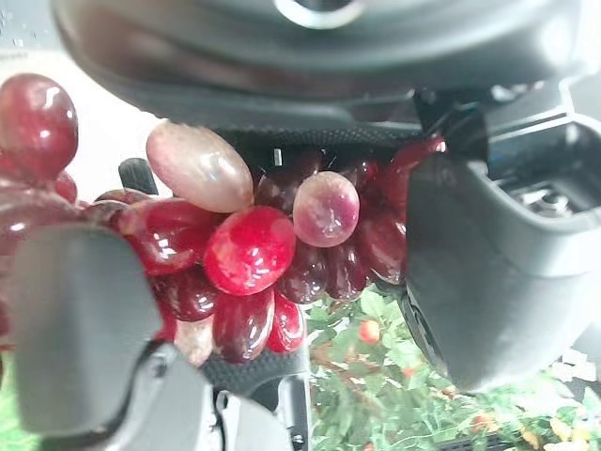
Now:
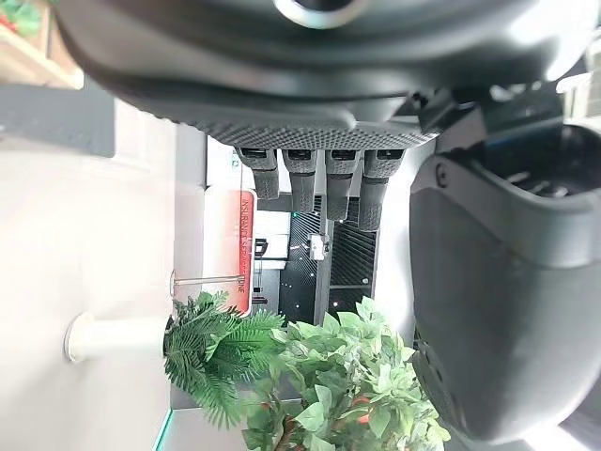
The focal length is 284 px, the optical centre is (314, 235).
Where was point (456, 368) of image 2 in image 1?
on the gripper
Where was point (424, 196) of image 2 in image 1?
on the gripper
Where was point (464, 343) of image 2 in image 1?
on the gripper
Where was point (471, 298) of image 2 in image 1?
on the gripper
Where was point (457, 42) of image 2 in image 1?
on the gripper
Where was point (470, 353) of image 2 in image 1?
on the gripper
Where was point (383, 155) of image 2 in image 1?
on the gripper
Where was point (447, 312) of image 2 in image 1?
on the gripper
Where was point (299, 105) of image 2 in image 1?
on the gripper
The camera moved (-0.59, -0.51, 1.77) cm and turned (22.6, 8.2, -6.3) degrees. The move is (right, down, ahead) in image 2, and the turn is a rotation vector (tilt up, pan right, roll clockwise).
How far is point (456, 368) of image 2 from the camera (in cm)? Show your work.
Match in image 1: it moves with the camera, so can't triangulate
Estimated depth ≈ 7.7 cm
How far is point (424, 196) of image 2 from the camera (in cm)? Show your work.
Match in image 1: it moves with the camera, so can't triangulate
Estimated depth ≈ 7.2 cm
